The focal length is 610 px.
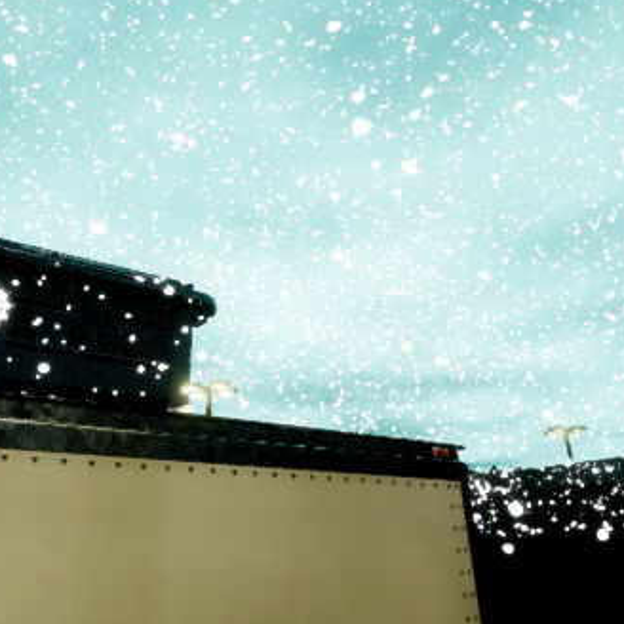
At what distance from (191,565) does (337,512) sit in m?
0.90

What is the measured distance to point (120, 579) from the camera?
2501 millimetres

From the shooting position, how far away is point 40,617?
2.27m

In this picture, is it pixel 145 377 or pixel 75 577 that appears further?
pixel 145 377

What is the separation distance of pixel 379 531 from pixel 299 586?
618 mm

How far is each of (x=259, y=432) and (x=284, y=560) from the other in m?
0.62

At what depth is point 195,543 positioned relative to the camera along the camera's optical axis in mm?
2756

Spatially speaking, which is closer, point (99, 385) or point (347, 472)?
point (347, 472)

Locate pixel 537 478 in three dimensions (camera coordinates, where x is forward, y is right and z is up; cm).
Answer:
(6644, 2259, -1702)

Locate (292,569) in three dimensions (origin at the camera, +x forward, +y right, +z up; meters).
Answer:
(3.04, -0.12, -1.25)

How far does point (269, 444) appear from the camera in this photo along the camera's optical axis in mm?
3164

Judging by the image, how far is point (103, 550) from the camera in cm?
249

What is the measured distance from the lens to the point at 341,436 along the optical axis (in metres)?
3.56

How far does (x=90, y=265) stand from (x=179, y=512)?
977 inches

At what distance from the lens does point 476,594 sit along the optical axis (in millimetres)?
3780

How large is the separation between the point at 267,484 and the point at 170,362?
2436 centimetres

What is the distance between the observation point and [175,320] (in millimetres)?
27297

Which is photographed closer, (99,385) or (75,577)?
(75,577)

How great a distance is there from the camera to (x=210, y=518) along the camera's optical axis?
2840mm

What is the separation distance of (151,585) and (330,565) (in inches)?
38.8

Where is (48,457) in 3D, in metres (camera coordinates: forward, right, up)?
(2.45, -1.10, -0.61)

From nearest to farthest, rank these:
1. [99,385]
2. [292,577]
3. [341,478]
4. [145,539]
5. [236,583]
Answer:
1. [145,539]
2. [236,583]
3. [292,577]
4. [341,478]
5. [99,385]

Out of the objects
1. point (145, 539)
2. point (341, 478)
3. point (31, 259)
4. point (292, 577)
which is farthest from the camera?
point (31, 259)
